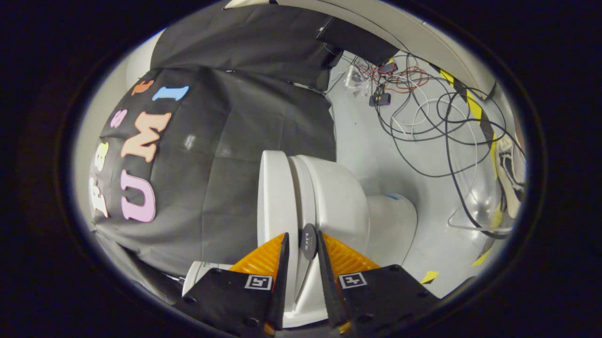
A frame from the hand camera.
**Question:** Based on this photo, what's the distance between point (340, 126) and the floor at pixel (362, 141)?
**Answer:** roughly 26.5cm

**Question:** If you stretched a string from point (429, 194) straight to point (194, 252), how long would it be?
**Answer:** roughly 92.4cm

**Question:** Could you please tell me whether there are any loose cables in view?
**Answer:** Yes, there are.

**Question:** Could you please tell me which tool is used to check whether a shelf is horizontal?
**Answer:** A spirit level

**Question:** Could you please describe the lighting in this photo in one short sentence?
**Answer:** The scene is brightly and fairly evenly lit inside a dark circular border.

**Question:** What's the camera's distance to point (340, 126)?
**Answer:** roughly 82.7cm

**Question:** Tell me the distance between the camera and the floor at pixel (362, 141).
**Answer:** roughly 61.7cm

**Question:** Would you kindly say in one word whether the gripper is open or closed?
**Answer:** Open

